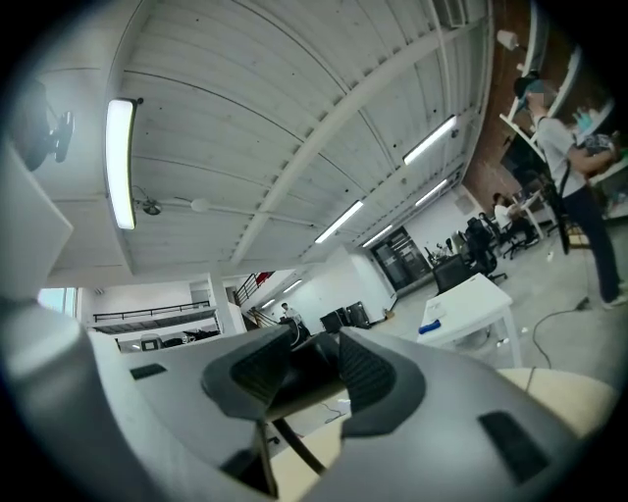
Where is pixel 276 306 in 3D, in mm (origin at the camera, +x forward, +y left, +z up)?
(5305, 1490, -1953)

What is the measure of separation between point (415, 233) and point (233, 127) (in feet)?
17.491

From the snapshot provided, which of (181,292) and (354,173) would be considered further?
(181,292)

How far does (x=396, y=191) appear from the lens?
3.418 meters

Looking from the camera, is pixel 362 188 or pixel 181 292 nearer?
pixel 362 188

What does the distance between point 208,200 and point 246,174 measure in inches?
23.62

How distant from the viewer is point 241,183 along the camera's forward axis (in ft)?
5.277

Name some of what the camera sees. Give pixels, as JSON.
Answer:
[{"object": "thin stem", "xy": [300, 449]}, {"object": "lamp", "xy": [317, 358]}]

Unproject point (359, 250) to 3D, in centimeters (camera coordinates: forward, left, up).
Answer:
(517.7, -159.2, 16.0)

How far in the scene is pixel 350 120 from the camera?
1.397 metres

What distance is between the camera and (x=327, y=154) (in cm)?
176.5

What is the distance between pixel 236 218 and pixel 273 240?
1085mm

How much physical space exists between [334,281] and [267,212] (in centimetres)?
341.7

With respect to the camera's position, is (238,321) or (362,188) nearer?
(362,188)

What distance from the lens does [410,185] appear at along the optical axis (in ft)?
11.222

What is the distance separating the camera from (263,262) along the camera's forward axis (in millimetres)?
3548

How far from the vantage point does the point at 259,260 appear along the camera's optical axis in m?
3.505

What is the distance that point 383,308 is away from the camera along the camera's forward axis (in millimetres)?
4105
